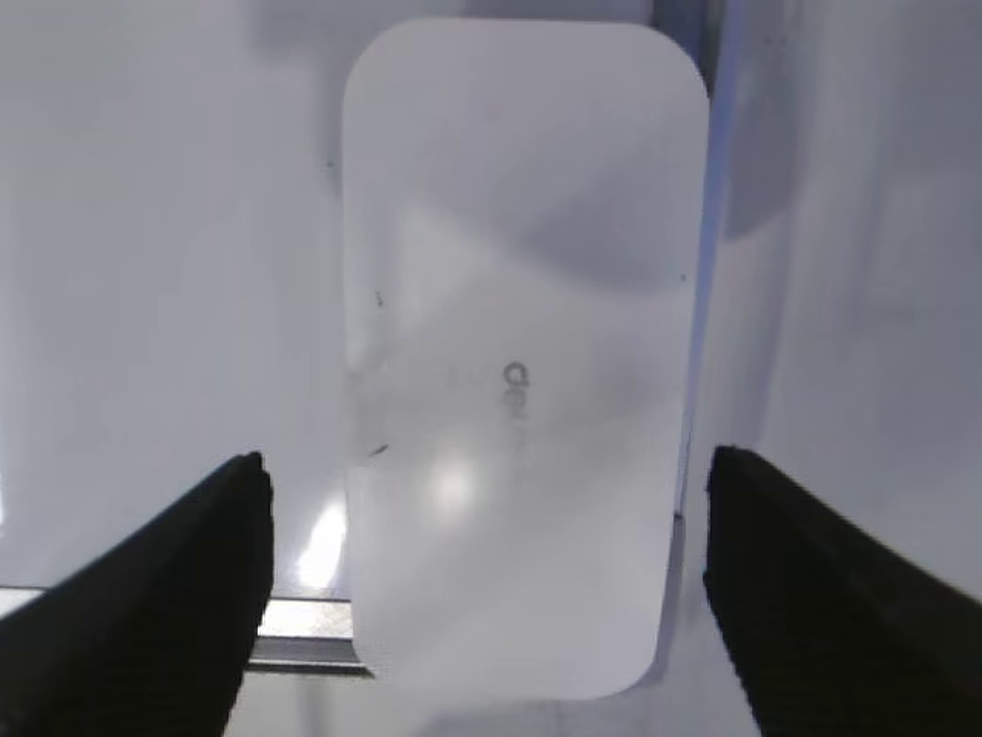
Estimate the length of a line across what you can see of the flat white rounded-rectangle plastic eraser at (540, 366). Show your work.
Physical size ≈ 5.9 cm
Opposite edges: (347, 366), (686, 366)
Size in the image = 686 − 347 = 339 px
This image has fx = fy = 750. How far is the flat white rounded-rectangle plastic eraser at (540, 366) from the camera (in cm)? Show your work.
Distance from the camera = focal length × physical size ÷ size in the image = 750 × 5.9 ÷ 339 = 13.1 cm
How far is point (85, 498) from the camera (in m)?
0.173
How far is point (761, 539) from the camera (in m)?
0.100
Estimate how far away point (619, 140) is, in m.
0.125
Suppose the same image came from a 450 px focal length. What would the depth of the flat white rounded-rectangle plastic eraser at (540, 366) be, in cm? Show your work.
Distance from the camera = focal length × physical size ÷ size in the image = 450 × 5.9 ÷ 339 = 7.8 cm
